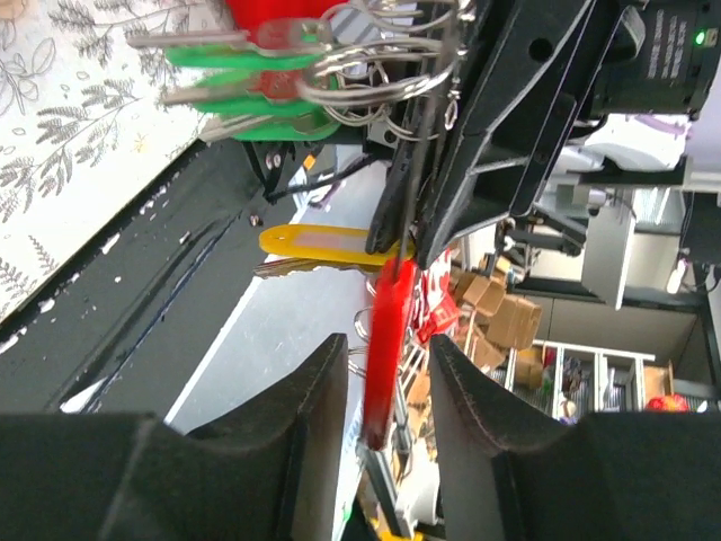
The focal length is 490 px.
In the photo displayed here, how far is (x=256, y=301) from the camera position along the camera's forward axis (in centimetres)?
43.1

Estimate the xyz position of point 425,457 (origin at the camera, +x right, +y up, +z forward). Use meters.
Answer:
(0.133, -0.378, 0.968)

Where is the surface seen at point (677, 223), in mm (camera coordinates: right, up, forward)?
(585, 86, 845)

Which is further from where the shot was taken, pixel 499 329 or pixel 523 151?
pixel 499 329

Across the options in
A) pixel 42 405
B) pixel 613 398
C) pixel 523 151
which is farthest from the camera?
pixel 613 398

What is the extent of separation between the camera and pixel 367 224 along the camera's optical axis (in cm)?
67.1

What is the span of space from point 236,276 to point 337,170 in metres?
0.215

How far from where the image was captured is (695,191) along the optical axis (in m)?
0.734

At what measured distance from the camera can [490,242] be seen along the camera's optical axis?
145.7 centimetres

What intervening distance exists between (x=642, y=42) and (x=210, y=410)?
14.57 inches

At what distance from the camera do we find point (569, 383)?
161.35 inches

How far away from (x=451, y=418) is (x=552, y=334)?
5.197m

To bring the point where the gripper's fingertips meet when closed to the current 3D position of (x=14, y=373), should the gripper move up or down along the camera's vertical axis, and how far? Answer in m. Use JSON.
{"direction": "down", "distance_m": 0.029}

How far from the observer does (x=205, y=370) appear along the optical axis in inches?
14.71

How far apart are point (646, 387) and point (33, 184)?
14.600 ft

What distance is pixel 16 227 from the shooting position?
0.783 ft

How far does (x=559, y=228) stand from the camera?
1368 millimetres

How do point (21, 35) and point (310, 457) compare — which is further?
point (21, 35)

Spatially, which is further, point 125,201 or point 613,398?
point 613,398

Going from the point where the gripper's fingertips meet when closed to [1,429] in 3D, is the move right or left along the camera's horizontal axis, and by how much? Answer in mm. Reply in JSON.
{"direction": "left", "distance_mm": 35}

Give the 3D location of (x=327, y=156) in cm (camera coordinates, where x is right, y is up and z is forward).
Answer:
(-3.5, 12.5, 53.4)

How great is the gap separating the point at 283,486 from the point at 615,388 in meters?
4.564

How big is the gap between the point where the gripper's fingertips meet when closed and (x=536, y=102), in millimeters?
102

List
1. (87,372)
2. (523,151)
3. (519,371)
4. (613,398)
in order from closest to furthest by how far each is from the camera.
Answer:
1. (523,151)
2. (87,372)
3. (613,398)
4. (519,371)

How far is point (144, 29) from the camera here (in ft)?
0.975

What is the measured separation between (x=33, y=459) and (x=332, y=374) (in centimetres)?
7.7

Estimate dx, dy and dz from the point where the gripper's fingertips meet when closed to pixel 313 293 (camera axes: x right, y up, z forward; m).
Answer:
(-0.059, -0.005, 0.387)
